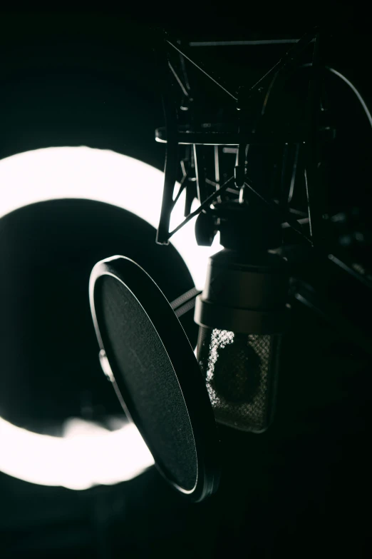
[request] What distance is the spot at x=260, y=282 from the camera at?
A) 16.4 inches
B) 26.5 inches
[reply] A
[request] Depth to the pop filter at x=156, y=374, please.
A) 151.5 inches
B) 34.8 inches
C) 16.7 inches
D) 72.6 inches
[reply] C
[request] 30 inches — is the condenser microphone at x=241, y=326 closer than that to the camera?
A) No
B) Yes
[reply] B
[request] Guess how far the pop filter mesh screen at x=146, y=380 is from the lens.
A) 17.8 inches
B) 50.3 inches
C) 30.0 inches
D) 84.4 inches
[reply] A
